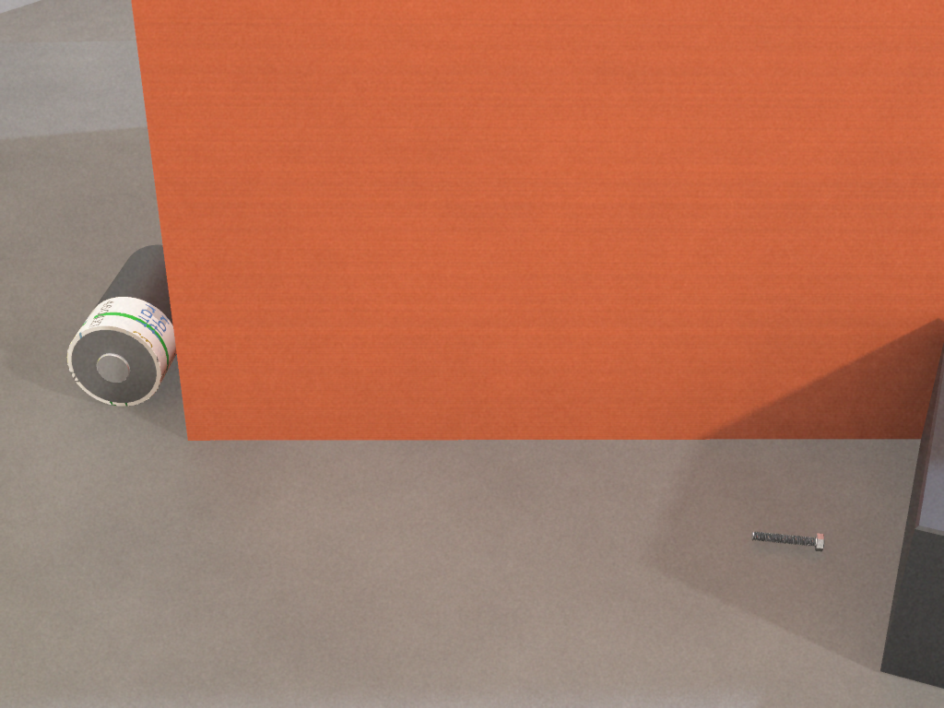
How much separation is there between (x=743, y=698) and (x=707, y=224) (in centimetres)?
14.2

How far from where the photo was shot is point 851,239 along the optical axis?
0.400m

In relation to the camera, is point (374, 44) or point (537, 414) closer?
point (374, 44)

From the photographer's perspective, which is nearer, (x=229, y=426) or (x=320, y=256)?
(x=320, y=256)

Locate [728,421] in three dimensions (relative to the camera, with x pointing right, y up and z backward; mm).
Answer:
(87, -23, -435)

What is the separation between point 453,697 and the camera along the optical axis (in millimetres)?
338

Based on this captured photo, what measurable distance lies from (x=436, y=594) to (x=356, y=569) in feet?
0.086

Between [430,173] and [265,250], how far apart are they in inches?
2.26

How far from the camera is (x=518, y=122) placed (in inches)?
14.89

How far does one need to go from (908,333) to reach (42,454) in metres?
0.287

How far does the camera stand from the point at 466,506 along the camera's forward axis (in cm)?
40.7

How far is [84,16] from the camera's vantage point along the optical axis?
373.7 cm

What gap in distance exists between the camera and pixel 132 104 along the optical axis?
27.62 inches

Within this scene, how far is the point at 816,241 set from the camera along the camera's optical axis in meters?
0.400

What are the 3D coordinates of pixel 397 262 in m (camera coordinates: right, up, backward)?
(-0.023, 0.029, -0.402)

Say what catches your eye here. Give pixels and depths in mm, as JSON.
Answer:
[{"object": "battery", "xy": [127, 335], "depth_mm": 436}]

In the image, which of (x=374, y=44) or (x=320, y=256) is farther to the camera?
(x=320, y=256)

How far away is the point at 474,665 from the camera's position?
1.143 feet
